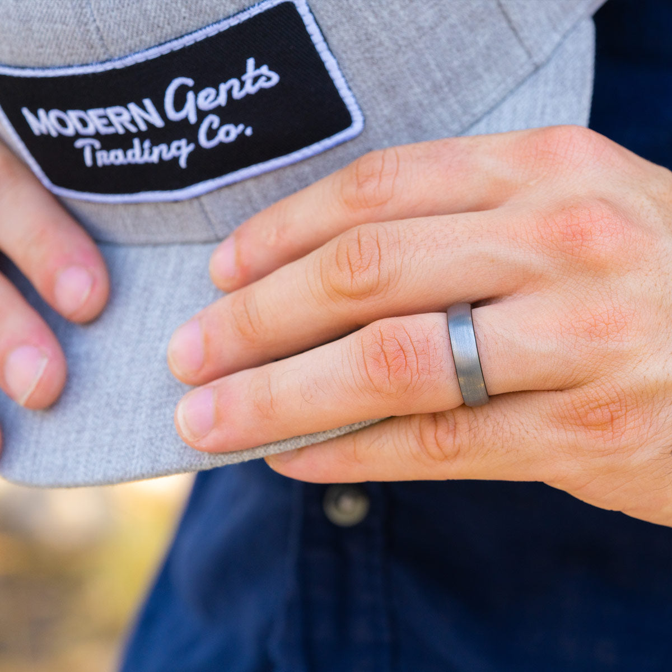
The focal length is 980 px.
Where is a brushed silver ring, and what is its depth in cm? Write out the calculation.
Location: (466, 355)
Endpoints: (457, 303), (476, 405)
Apparent size = sqrt((476 - 457)**2 + (405 - 303)**2) = 104 px
Actual size ~ 2.1 cm
Distance = focal length * actual size / apparent size = 980 * 2.1 / 104 = 19.8 cm
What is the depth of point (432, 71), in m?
0.215
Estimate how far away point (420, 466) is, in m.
0.215
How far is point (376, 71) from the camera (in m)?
0.210
